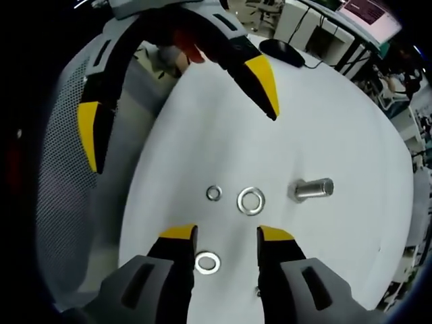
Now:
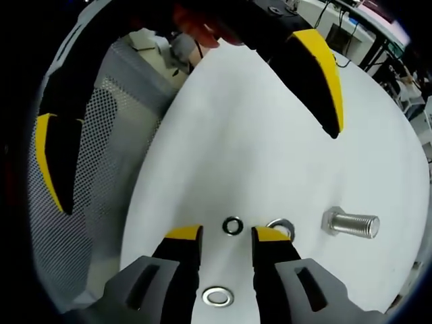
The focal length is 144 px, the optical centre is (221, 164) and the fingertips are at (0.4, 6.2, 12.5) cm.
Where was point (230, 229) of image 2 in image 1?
[211, 195]
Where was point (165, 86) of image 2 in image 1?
[157, 87]
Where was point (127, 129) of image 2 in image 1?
[126, 124]
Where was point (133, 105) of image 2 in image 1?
[131, 102]
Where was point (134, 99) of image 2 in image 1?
[131, 97]
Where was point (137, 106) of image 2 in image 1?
[133, 103]
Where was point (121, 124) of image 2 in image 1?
[122, 119]
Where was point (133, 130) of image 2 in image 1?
[130, 124]
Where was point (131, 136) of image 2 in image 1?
[130, 130]
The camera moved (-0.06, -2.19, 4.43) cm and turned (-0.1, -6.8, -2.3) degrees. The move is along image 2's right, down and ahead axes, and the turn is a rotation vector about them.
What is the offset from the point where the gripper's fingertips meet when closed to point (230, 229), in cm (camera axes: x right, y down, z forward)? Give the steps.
Same point in image 1: (211, 195)
Lens distortion: too large to triangulate
Estimated depth ~ 12.4 cm
Right of the camera ~ 0.8 cm
Down from the camera ~ 6.0 cm
From the fingertips = (right, down, depth) - fingertips = (0.8, 6.0, 12.4) - (0.4, 6.2, 12.5) = (0.4, -0.2, -0.1) cm
Between the fingers? yes
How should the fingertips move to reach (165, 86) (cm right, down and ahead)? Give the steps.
Same point in image 1: (157, 87)
Lens distortion: too large to triangulate
Estimated depth ~ 14.9 cm
Right of the camera ~ -6.9 cm
Down from the camera ~ -9.8 cm
From the fingertips = (right, down, depth) - fingertips = (-6.9, -9.8, 14.9) - (0.4, 6.2, 12.5) = (-7.3, -16.0, 2.4) cm
Between the fingers? no
